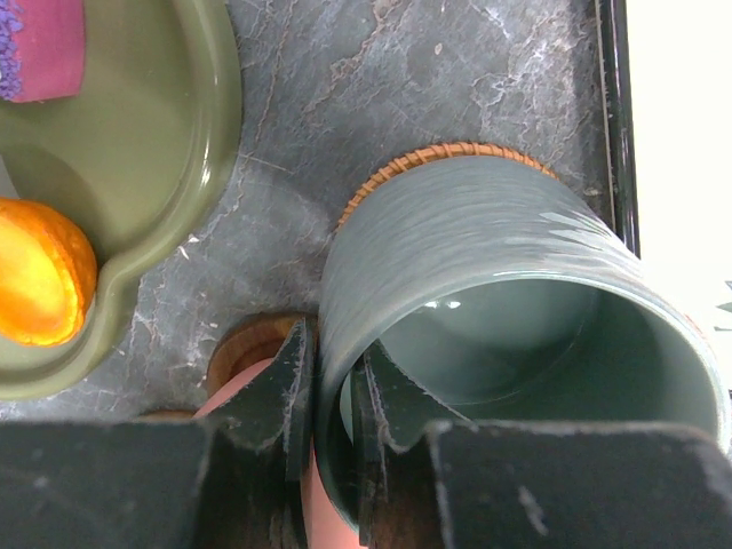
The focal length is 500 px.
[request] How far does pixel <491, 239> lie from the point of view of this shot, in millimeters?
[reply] 104 mm.
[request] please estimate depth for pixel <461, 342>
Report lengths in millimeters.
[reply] 177 mm.
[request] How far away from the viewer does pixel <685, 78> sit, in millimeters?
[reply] 160 mm.
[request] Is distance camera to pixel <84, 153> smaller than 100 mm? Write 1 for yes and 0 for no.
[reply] 0
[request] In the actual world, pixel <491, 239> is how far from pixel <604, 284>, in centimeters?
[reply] 2.3 cm.
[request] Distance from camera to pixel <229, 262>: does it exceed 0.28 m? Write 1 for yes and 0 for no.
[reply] 0
